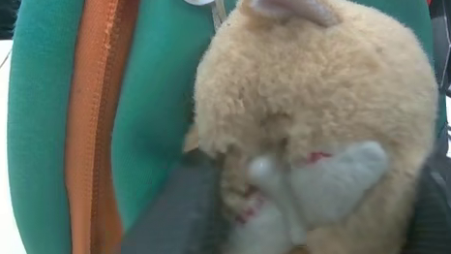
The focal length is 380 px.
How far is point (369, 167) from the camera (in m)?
0.075
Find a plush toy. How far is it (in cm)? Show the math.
Location: (317, 102)
Endpoints: (195, 101), (420, 173)
Size in pixels = sqrt((420 - 195)^2 + (173 - 101)^2) = 236 px
Physical size ≈ 5.0 cm
Depth = focal length * physical size / size in pixels = 380 * 5.0 / 236 = 8.1 cm
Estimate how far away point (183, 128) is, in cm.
9.3
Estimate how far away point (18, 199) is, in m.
0.098
